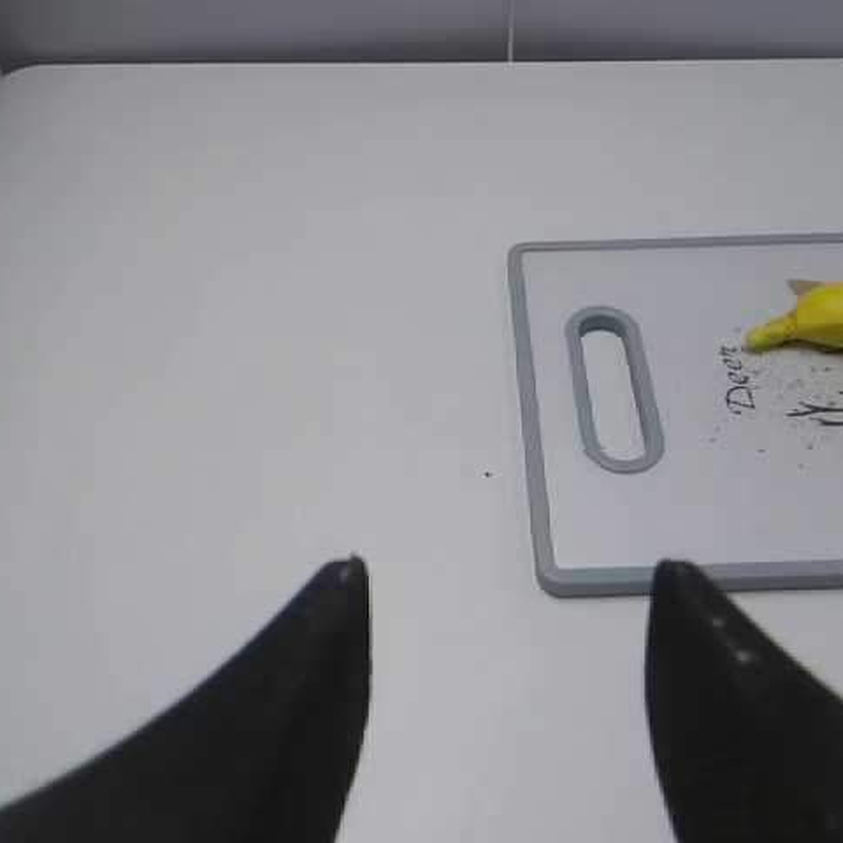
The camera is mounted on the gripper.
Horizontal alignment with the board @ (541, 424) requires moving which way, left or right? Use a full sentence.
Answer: For alignment with the board @ (541, 424), the direction of travel is right.
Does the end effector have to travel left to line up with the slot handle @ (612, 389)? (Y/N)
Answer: N.
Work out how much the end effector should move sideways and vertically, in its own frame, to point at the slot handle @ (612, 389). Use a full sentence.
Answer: To center the slot handle @ (612, 389) on the tool axis, the gripper moves 0.058 meters to the right and 0.081 meters down.
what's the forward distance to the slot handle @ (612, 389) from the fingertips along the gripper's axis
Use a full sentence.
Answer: The approach-axis offset between the TCP and the slot handle @ (612, 389) is 0.321 meters.
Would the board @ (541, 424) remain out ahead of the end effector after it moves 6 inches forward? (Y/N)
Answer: Y.
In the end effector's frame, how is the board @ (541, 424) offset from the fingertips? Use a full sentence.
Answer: In the end effector's own frame, reaching the board @ (541, 424) takes a move of 0.020 meters to the right, 0.092 meters down and 0.300 meters forward.
